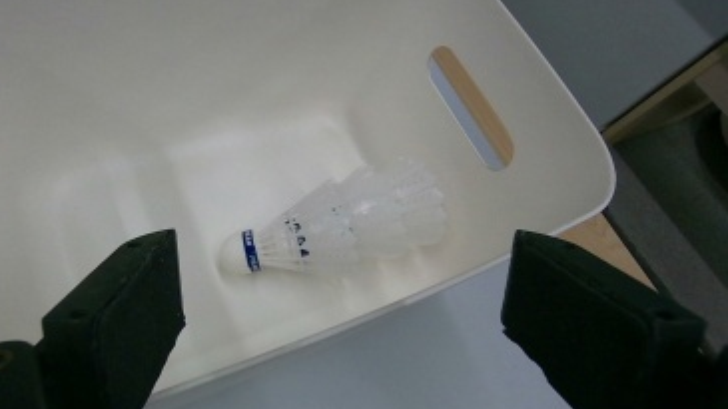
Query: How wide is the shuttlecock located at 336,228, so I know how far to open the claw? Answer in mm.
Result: I'd say 63 mm.
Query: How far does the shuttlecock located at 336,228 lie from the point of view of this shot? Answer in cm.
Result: Roughly 30.1 cm from the viewpoint.
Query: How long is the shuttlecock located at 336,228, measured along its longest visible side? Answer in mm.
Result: It measures roughly 150 mm.
